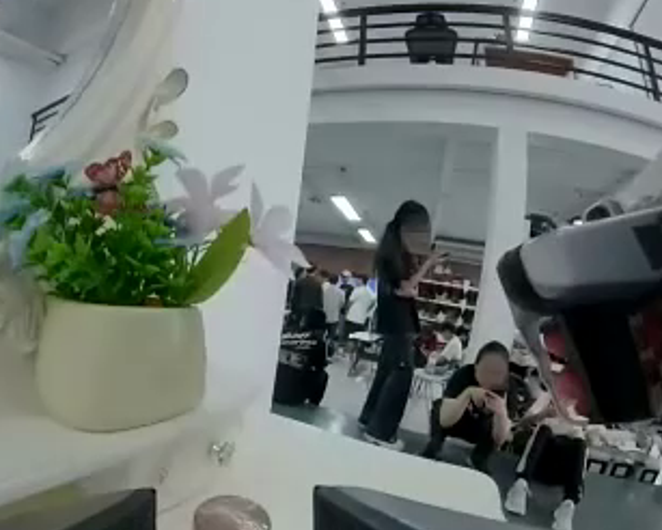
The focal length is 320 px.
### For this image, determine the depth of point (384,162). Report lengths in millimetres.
3669 mm.

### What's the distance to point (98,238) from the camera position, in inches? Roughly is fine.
6 in.

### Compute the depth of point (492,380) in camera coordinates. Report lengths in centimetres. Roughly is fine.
170 cm.

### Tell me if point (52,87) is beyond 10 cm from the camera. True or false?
True.

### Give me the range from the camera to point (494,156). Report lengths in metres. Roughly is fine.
2.49 m.

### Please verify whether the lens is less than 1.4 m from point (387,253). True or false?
False.

